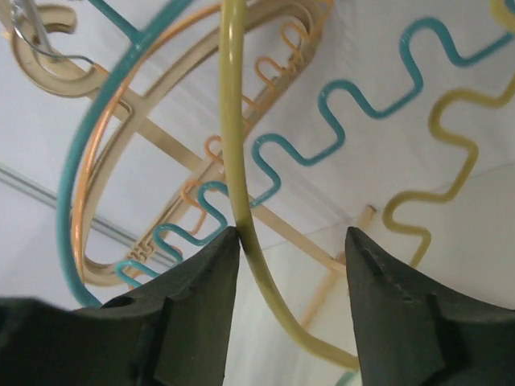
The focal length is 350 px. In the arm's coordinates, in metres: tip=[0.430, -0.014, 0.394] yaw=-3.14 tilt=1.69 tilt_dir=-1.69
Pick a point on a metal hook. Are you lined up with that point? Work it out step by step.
Metal hook: at (42, 46)
Going straight down, the gripper lands at: (293, 232)
Offset right in the picture ≈ -0.167 m
Offset up in the picture ≈ 0.226 m
Picture right, in the arm's axes = (cos(yaw), sin(yaw)) = (cos(-3.14), sin(-3.14)) = (-1.000, -0.002)
Picture up, in the arm's axes = (-sin(yaw), cos(yaw)) = (0.002, -1.000)
Move = offset right × picture right + offset up × picture up = -0.167 × (-1.000, -0.002) + 0.226 × (0.002, -1.000) = (0.167, -0.226) m
Target = tip + move = (0.430, -0.014) + (0.167, -0.226) = (0.597, -0.240) m
Distance to move = √(0.167² + (-0.226)²) = 0.281 m
Lined up (within 0.02 m)? 0.281 ≥ 0.02, so no
